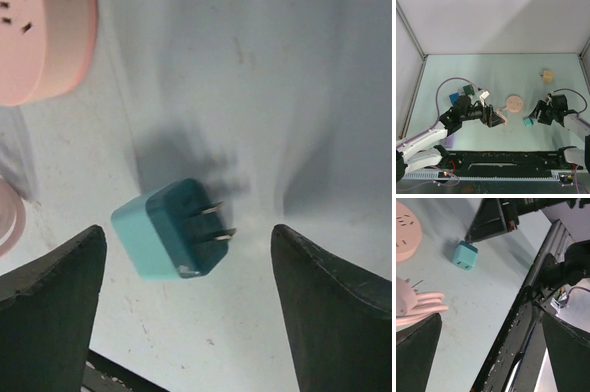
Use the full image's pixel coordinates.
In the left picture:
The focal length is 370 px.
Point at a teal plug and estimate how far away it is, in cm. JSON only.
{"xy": [173, 230], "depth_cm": 16.0}
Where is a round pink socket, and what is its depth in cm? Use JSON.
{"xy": [14, 32], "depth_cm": 16.0}
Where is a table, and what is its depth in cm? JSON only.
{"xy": [379, 110], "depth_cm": 11.7}
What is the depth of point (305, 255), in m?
0.105
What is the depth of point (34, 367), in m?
0.083
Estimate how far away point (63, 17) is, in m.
0.153
